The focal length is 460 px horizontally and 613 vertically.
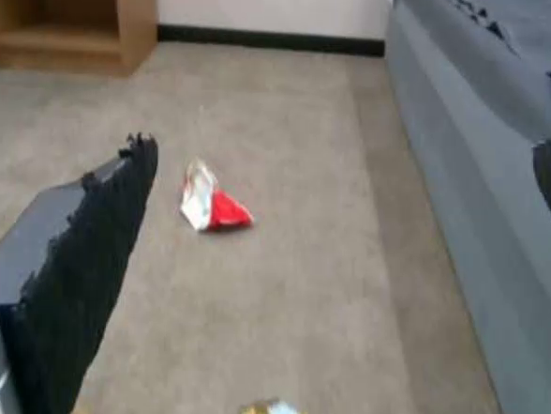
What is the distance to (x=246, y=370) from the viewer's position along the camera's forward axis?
0.625 meters

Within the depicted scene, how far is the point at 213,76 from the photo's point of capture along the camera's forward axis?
1.417 metres

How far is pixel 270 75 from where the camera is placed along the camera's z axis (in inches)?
56.52

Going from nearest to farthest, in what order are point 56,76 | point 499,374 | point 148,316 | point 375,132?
point 499,374, point 148,316, point 375,132, point 56,76

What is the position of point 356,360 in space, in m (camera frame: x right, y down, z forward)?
(0.114, 0.157, 0.639)

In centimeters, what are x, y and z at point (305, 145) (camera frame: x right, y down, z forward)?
(7.6, -11.1, 109.4)

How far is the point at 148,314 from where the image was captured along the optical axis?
0.692 metres

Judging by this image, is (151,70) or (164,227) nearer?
(164,227)

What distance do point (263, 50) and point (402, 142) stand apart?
684 mm

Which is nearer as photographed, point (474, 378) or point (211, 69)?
point (474, 378)

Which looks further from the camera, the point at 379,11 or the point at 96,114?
the point at 379,11

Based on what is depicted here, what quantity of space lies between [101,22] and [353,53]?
0.871 meters

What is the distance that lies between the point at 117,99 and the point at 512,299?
1.063 metres

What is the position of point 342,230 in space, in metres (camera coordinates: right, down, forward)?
(0.127, 0.032, 0.854)

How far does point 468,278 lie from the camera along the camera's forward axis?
67.0 centimetres

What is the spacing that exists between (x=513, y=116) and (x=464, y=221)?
0.188 m

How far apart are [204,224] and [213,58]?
81.1 cm

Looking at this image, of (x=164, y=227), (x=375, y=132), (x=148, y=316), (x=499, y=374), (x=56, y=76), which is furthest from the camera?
(x=56, y=76)

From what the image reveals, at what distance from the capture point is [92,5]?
5.176 feet

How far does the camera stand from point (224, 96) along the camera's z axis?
4.254 ft

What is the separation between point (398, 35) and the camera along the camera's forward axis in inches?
46.57

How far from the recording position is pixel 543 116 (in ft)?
1.514

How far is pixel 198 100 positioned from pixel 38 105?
40.1 cm
